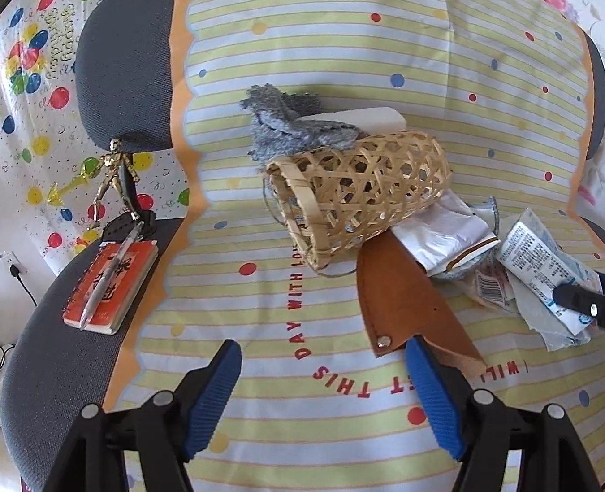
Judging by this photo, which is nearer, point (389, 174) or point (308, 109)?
point (389, 174)

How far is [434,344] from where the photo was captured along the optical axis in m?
0.12

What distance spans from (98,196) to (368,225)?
0.977 ft

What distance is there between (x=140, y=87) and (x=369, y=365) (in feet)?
1.16

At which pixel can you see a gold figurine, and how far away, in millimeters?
[113, 173], 262 millimeters

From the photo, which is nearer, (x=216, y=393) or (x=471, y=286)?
(x=216, y=393)

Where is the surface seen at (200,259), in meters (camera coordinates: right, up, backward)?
(-0.096, -0.011, -0.248)

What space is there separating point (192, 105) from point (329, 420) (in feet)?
0.99

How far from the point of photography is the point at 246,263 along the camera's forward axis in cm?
23.5

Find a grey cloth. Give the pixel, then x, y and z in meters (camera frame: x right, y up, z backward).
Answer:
(287, 124), at (-0.009, 0.071, -0.150)

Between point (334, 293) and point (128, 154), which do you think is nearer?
point (334, 293)

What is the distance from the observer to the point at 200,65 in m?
0.23

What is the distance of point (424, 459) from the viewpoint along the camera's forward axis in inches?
3.70

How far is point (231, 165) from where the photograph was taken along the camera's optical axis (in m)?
0.30

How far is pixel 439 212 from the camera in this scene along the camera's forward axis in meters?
0.21

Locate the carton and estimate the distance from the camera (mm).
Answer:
(538,263), 152 mm

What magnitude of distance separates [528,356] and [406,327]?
0.327ft

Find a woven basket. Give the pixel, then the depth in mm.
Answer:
(359, 200), 170 mm

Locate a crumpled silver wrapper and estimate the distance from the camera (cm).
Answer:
(444,236), 18.6 cm

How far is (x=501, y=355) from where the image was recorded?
0.13 m

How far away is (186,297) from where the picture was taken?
212mm

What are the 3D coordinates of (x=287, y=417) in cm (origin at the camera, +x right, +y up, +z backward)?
(-1.0, -9.4, -13.1)

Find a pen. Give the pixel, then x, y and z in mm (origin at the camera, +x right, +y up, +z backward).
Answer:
(100, 289), at (-185, -33, -200)
